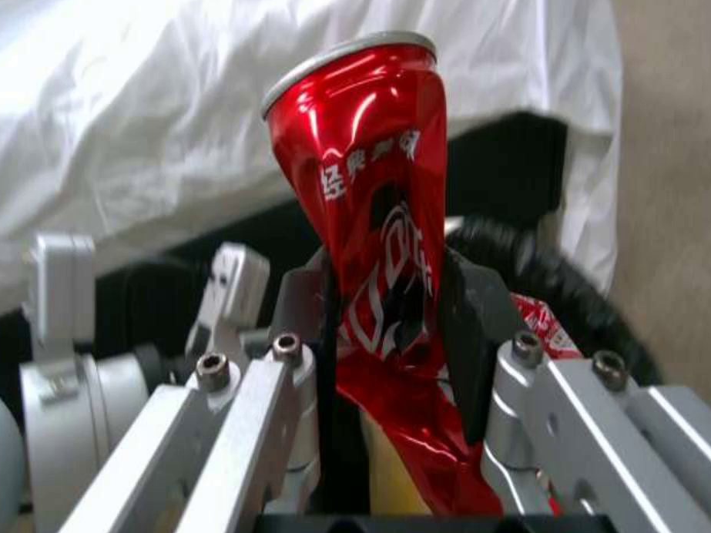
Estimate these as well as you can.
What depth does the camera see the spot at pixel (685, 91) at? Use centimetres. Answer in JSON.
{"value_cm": 95.4}

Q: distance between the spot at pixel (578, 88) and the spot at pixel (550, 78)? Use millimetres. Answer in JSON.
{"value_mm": 59}

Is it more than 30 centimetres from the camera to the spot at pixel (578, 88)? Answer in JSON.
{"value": true}

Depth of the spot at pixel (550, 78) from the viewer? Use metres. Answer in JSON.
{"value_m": 0.439}

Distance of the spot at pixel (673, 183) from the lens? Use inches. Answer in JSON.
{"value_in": 31.7}

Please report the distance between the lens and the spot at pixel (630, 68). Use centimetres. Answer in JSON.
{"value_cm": 106.3}

